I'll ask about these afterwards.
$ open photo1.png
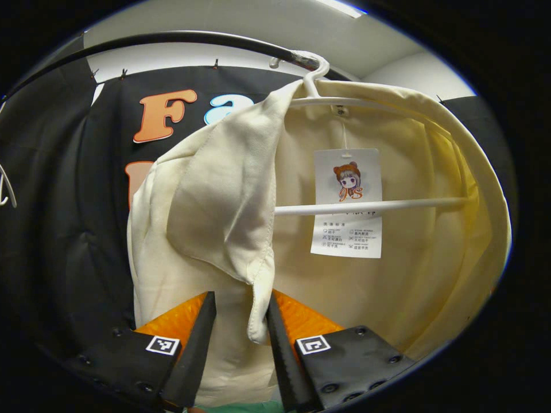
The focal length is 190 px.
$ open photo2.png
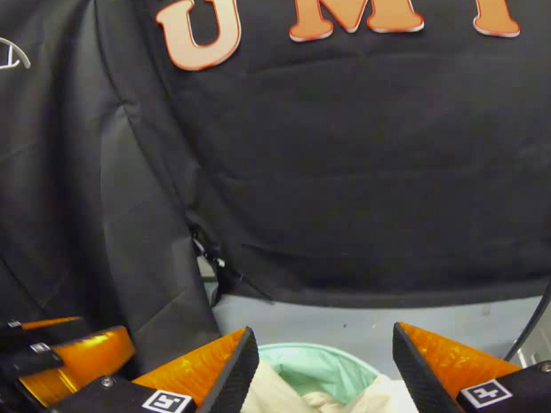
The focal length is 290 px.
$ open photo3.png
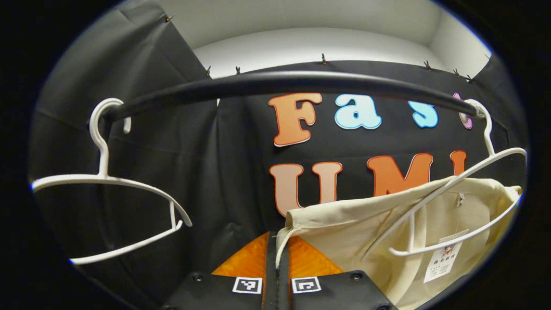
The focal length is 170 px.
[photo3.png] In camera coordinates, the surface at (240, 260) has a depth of 86 mm.
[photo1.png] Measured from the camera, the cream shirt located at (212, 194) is 117 mm away.
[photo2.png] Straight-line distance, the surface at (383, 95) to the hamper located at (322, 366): 796 mm.
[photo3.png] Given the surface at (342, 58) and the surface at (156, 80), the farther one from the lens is the surface at (342, 58).
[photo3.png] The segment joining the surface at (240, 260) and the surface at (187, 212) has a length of 623 mm.
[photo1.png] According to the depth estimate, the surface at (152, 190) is 138 mm from the camera.
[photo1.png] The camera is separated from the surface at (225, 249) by 119 mm.
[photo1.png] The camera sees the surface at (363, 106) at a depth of 126 mm.
